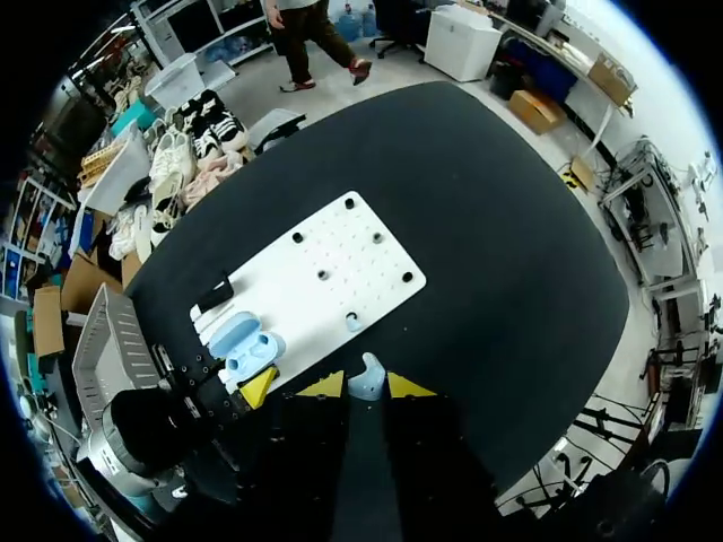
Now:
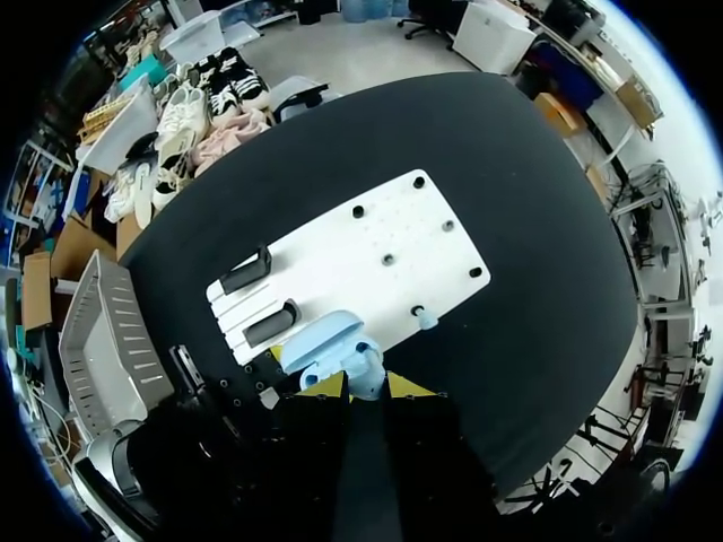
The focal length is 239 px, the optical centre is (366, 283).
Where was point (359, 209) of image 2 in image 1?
[298, 235]
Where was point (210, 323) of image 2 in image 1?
[194, 338]
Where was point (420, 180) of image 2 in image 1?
[350, 201]
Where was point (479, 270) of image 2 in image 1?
[410, 274]
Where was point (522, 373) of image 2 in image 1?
[478, 372]
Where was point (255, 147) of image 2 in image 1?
[223, 190]
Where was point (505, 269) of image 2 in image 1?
[440, 270]
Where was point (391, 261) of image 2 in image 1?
[325, 276]
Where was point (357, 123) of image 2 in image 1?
[302, 159]
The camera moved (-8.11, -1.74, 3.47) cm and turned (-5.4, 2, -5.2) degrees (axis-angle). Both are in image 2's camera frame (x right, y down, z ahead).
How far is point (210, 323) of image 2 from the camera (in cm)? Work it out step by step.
Match in image 1: (194, 338)
Lens distortion: too large to triangulate
Estimated depth ≈ 24.1 cm
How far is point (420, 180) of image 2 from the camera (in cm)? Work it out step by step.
Match in image 1: (350, 201)
Lens distortion: too large to triangulate
Estimated depth ≈ 24.8 cm
